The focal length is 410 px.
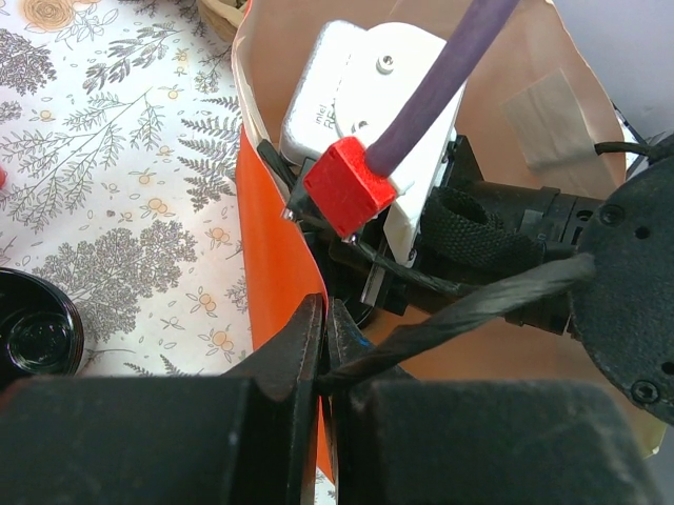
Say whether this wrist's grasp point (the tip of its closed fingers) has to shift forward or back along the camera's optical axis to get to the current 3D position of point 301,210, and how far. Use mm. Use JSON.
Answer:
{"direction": "back", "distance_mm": 24}

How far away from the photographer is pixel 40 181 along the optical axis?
0.341m

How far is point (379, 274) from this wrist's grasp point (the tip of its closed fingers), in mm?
27

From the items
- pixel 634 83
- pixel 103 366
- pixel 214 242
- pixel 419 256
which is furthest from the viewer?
pixel 634 83

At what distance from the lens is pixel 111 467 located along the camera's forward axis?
0.098 feet

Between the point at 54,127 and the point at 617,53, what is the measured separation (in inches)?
26.88

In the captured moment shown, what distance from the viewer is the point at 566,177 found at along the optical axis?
0.697ft

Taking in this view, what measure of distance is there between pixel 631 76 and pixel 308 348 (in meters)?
0.688

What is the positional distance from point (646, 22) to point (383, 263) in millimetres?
601

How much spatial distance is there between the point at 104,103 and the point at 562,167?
1.212ft

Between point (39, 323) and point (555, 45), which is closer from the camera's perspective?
point (555, 45)

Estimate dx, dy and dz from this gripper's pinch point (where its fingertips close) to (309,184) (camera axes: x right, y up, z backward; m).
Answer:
(-0.004, 0.036, 0.045)

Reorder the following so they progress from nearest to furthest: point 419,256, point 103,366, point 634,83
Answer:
point 419,256 → point 103,366 → point 634,83

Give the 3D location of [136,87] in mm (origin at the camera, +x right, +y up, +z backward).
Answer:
(-178, 156, -378)

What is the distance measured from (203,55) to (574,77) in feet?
1.110

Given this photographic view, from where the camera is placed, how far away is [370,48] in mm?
114

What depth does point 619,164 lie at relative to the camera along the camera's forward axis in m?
0.192

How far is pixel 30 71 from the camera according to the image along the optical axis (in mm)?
354

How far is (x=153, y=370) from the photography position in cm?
34.2

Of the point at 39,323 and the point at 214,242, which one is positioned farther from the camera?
the point at 214,242

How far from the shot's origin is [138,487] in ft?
0.095

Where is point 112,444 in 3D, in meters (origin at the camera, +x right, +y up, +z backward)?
(-0.016, -0.014, -0.031)

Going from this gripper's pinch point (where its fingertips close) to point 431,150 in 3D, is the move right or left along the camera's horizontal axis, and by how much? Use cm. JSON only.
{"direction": "right", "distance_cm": 3.1}

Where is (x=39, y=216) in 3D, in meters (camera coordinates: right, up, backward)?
(-0.239, 0.033, -0.337)

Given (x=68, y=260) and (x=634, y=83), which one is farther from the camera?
(x=634, y=83)

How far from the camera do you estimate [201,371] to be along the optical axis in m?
0.353

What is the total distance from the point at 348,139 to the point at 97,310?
32.0 cm
